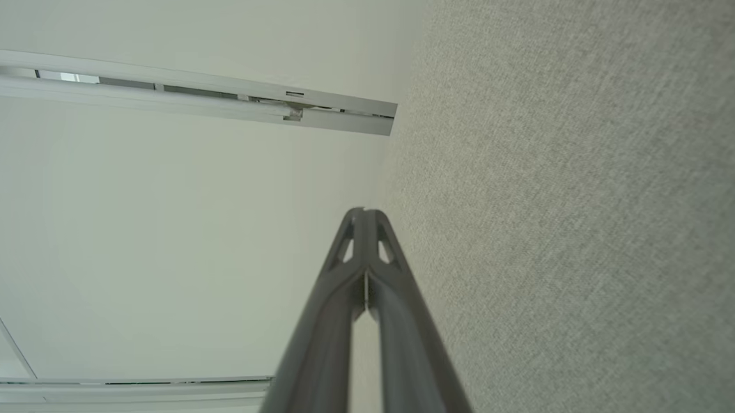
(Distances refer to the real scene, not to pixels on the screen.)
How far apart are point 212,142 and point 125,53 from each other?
15.1 cm

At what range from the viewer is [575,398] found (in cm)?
16.2

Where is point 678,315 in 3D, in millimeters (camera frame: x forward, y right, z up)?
(122, 108, -38)

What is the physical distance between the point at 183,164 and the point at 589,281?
51.4 cm

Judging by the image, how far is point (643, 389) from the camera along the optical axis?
0.133 metres

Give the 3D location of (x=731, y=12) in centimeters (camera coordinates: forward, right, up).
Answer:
(10.7, 12.0, 6.3)

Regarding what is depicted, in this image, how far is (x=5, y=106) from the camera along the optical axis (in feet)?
1.358

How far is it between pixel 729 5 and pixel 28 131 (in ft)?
2.217

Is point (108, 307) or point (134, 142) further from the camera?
point (108, 307)

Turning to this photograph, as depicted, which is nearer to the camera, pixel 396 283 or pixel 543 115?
pixel 396 283

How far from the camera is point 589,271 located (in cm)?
15.8

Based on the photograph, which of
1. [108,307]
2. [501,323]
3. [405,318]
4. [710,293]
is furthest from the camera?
[108,307]

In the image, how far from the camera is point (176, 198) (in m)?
0.526

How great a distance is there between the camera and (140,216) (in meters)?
0.533

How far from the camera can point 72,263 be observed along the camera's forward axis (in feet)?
1.841

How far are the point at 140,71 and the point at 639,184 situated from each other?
0.511m

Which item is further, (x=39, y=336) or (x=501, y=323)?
(x=39, y=336)

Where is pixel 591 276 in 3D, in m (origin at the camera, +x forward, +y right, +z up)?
(0.157, 0.099, -0.031)

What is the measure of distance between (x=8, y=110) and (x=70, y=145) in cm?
8.4

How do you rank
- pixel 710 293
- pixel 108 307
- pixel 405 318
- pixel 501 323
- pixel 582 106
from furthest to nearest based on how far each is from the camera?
pixel 108 307, pixel 501 323, pixel 582 106, pixel 710 293, pixel 405 318

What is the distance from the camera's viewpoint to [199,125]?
1.545 feet

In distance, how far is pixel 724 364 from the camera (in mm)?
108

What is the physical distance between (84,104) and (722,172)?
1.983 feet
